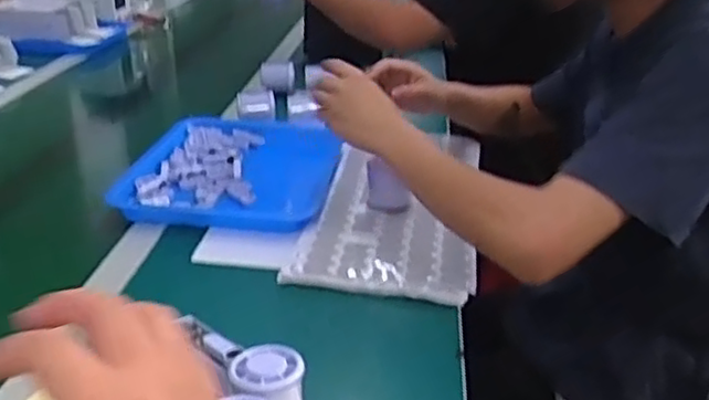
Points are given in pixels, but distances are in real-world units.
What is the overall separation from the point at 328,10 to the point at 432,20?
283 millimetres

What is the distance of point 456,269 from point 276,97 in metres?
0.537

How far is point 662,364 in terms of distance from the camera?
836 millimetres

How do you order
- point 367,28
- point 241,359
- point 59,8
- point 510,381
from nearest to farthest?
point 241,359 → point 510,381 → point 367,28 → point 59,8

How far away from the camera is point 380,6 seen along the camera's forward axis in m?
1.385

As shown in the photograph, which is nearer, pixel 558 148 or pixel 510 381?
pixel 510 381

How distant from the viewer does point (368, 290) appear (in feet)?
2.551

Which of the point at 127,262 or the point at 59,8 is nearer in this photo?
the point at 127,262

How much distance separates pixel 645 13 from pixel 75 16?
4.354ft

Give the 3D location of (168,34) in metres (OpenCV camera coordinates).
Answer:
(-0.521, -0.462, 2.087)

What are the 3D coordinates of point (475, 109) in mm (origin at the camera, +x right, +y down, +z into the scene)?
(192, -143, 1185)

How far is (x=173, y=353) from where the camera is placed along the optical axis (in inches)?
12.48

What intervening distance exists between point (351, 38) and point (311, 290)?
87.2cm

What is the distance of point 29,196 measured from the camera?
1666mm

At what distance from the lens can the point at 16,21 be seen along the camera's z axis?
1653 millimetres

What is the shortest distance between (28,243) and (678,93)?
1452 mm

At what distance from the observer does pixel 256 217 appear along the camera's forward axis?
902 millimetres

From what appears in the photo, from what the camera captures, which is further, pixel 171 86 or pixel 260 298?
pixel 171 86

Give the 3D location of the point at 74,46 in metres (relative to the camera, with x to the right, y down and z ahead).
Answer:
(-0.621, -0.339, 1.655)

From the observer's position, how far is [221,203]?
95.8cm

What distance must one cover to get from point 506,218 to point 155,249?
416 millimetres

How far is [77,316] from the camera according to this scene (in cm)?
29.2

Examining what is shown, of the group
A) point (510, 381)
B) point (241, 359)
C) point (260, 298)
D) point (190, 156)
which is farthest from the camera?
point (190, 156)
